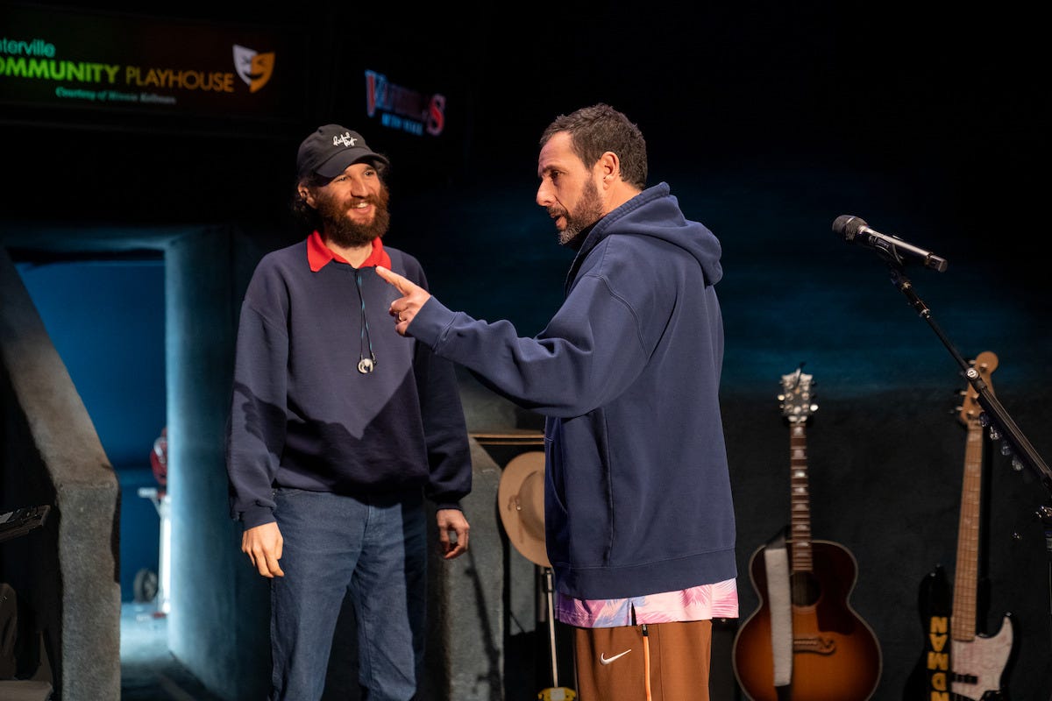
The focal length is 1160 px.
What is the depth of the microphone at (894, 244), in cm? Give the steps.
Edge pixels: (834, 221), (946, 269)
Physical span across the view ≈ 32.8 cm
Span in the image = sqrt((946 - 834)^2 + (269 - 221)^2) = 122 px
Depth = focal length * physical span / span in the image = 1160 * 32.8 / 122 = 311.9 cm
